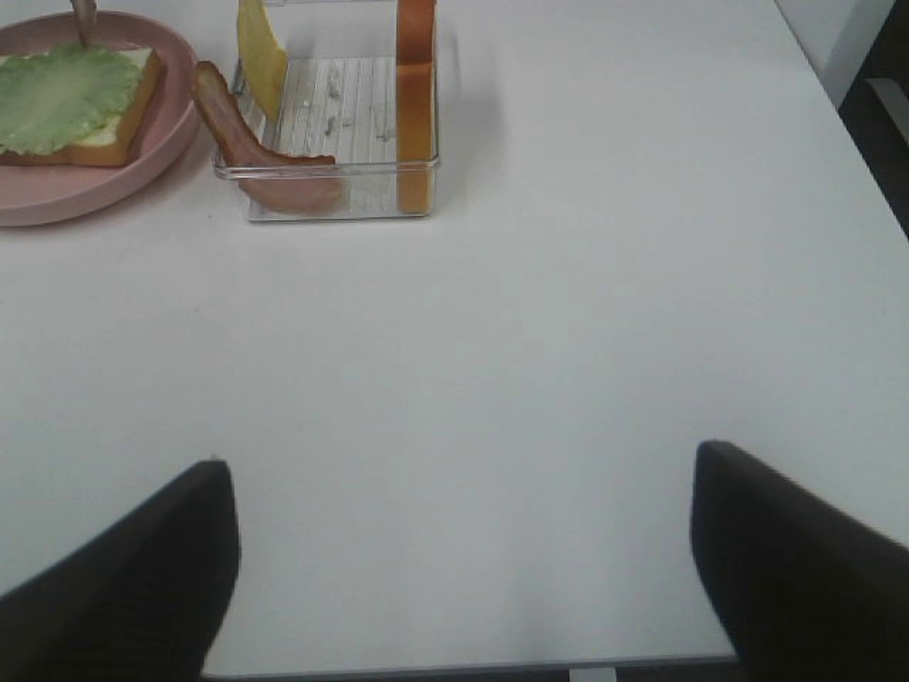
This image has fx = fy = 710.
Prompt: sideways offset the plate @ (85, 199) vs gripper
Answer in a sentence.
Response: The side offset from the fingertips to the plate @ (85, 199) works out to 22.0cm left.

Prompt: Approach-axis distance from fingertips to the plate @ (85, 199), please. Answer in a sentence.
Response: The forward offset of the plate @ (85, 199) from the gripper's fingertips along the approach axis is 34.1cm.

